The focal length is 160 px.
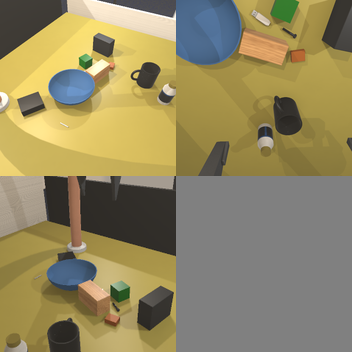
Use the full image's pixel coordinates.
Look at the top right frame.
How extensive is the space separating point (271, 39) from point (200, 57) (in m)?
0.178

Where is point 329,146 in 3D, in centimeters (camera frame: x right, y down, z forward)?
(24.5, 22.1, 61.1)

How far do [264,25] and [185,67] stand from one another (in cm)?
23.8

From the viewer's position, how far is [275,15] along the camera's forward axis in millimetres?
348

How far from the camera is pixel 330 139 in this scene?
1.943 ft

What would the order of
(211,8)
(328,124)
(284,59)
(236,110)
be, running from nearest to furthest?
(211,8), (284,59), (236,110), (328,124)

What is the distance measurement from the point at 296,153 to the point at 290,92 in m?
0.278

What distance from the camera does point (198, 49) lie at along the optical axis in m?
0.408

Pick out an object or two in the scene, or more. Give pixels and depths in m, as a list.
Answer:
- block (263, 46): 0.366 m
- bowl (199, 28): 0.397 m
- bolt (289, 32): 0.402 m
- box (347, 23): 0.321 m
- mug (287, 121): 0.507 m
- plug (261, 17): 0.383 m

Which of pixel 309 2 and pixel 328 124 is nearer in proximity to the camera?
pixel 309 2

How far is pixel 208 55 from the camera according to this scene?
0.406 metres

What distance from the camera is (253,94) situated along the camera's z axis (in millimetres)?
494

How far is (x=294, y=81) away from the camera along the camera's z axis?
47.5 cm

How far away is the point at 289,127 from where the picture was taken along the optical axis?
0.485 metres

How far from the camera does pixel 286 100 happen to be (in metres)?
0.485

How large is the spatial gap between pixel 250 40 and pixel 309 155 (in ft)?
1.646

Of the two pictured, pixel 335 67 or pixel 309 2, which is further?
pixel 335 67

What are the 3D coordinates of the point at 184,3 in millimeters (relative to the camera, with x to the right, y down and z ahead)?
(-175, -186, 367)
